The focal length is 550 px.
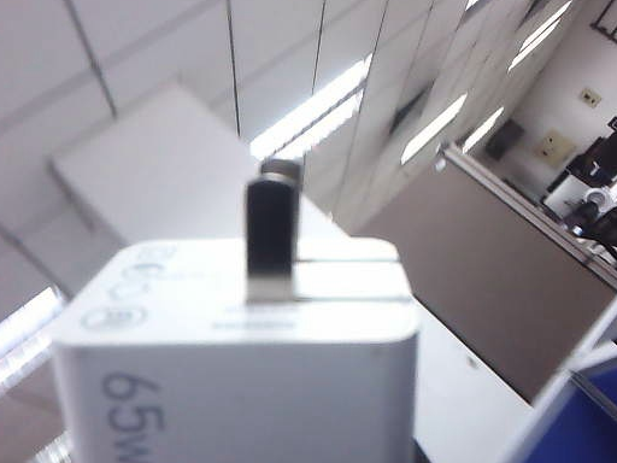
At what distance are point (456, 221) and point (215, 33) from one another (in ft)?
4.352

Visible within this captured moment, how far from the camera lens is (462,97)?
18.714ft

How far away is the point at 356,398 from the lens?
7.0 cm

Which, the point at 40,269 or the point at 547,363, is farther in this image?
the point at 40,269

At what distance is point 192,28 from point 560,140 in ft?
15.792

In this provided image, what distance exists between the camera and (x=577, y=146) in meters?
5.822

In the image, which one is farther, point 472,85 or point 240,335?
point 472,85

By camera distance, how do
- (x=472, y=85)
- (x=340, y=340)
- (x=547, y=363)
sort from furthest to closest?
(x=472, y=85)
(x=547, y=363)
(x=340, y=340)

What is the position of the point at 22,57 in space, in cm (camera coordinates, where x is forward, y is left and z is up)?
(177.6, 91.8, 56.0)

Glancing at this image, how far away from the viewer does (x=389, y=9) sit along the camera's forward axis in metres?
3.386

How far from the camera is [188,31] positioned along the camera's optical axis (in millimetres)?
2258

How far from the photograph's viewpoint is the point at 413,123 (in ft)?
16.900

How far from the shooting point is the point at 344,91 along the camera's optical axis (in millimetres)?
3706

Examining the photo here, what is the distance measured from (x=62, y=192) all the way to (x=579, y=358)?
85.50 inches

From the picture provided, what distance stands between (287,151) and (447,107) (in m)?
2.699

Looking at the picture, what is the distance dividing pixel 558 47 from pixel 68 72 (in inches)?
220.12

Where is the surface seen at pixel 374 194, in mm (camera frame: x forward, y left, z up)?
(5918, -713, 399)

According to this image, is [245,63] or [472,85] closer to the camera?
[245,63]

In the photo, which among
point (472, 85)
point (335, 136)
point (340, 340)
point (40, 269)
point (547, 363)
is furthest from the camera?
point (472, 85)

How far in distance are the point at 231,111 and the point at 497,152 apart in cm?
395.9

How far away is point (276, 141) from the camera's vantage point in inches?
139.39

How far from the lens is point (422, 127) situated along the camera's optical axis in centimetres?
548.4

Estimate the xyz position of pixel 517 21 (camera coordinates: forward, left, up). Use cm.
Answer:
(513.3, -197.7, 198.9)
